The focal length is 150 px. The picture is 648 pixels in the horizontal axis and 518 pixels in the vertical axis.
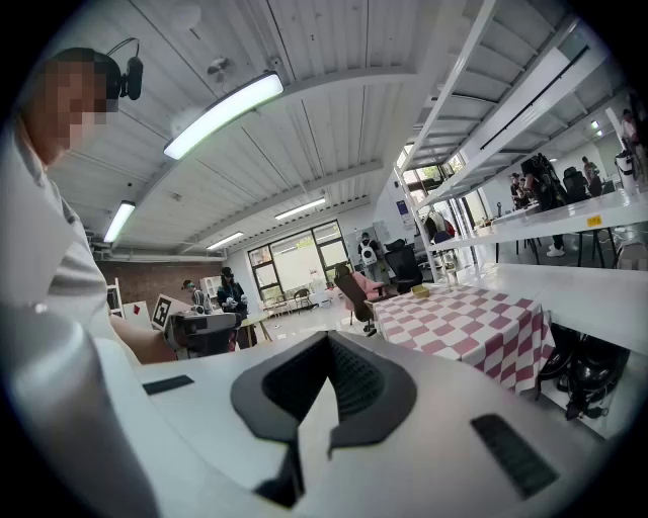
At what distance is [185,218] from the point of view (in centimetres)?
246.7

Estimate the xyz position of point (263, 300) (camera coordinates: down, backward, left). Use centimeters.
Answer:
(139.9, -456.8, 200.8)

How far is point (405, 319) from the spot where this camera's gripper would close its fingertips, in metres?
0.78

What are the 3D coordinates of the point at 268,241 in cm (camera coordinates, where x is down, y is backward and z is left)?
(-49.5, -466.3, 184.1)

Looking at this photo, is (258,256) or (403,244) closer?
(403,244)

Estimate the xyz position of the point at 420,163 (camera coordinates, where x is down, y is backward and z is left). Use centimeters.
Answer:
(-96.5, -129.5, -96.2)

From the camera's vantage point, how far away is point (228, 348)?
0.23m

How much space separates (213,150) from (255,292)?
13.270 feet

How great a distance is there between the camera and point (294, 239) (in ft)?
15.32

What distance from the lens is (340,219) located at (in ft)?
15.36

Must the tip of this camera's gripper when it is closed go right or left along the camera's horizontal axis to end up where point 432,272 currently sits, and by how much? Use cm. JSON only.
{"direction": "right", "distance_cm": 109.6}

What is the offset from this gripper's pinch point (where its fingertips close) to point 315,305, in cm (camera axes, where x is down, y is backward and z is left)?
(148.2, -464.9, 36.6)

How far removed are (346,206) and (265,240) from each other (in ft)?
8.99

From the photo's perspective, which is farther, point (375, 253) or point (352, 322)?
point (375, 253)

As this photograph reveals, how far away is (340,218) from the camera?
4.68 meters

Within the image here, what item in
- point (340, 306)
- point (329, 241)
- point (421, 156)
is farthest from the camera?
point (329, 241)

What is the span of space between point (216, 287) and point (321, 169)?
476.5cm

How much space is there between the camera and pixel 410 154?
109.5 cm

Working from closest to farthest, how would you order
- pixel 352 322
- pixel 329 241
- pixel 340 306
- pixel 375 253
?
pixel 352 322 → pixel 375 253 → pixel 340 306 → pixel 329 241

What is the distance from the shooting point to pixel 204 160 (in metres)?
1.50

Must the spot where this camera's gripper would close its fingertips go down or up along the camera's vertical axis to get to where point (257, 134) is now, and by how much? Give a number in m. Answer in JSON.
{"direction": "up", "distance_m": 1.563}

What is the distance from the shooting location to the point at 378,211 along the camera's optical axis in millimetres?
4623

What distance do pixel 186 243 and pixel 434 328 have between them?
501.5 centimetres

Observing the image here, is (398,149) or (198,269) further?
(198,269)

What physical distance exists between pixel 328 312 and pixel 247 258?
3.04 m

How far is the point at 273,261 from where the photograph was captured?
4611 mm

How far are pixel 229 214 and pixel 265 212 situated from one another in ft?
3.04
